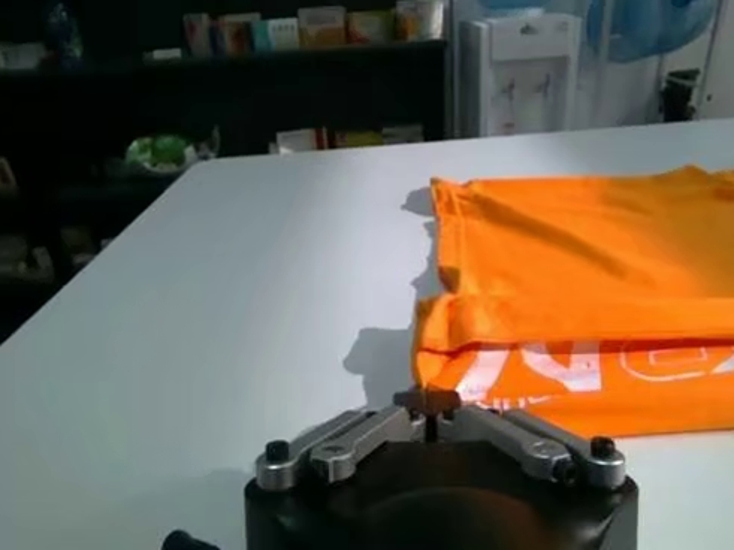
Would you say the T-shirt at (636, 284) lies more than 500 millimetres from where the camera is? Answer yes or no.
no
Would you say the surface at (325, 353) lies more than 630 millimetres from where the camera is? Answer yes or no.
no
Would you say the surface at (144, 360) lies more than 100 millimetres from where the camera is? Answer yes or no.
yes
Would you say the surface at (248, 232) lies more than 180 millimetres from where the camera is? Answer yes or no.
yes
Would you say the surface at (698, 84) lies more than 700 millimetres from where the camera is? Answer yes or no.
yes
Would you say the surface at (381, 109) lies more than 1000 millimetres from where the camera is? Answer yes or no.
yes
Less than 890 millimetres from the camera: is that where the surface at (341, 129) is? Answer yes or no.
no
